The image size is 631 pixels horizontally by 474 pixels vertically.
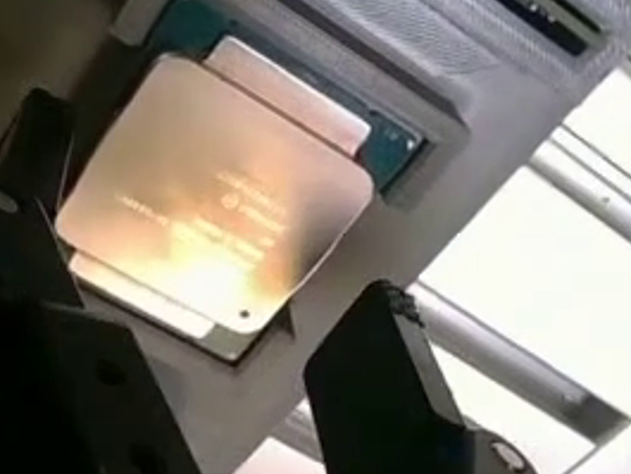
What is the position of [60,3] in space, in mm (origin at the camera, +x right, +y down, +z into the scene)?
(-40, -37, 145)

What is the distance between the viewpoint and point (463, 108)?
16.4 cm

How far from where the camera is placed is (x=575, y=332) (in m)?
0.203

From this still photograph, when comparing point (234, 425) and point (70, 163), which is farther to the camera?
point (234, 425)

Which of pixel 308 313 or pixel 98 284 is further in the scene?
pixel 308 313

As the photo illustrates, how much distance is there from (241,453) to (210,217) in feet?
0.220

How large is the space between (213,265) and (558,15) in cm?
6.4

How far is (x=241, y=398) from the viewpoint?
0.188 metres

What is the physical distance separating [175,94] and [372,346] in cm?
4.8

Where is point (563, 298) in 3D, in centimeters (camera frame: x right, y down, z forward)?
(4.9, 1.3, 19.8)

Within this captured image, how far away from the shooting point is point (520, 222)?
18.7 centimetres

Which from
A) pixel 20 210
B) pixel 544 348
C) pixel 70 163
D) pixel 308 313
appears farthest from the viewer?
pixel 544 348

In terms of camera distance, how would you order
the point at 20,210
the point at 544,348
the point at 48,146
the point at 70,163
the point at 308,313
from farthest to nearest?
the point at 544,348, the point at 308,313, the point at 70,163, the point at 48,146, the point at 20,210

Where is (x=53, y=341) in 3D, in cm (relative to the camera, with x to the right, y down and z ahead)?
(-2.4, 1.0, 8.4)

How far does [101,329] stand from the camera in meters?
0.090

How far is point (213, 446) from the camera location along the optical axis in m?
0.194

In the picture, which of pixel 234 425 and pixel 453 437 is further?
pixel 234 425

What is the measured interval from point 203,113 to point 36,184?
0.032 m

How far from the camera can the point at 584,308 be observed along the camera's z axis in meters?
0.200

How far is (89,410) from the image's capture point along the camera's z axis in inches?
3.05

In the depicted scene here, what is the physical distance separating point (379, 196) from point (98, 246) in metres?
0.050

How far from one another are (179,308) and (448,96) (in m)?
0.058

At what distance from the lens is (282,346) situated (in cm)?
17.3
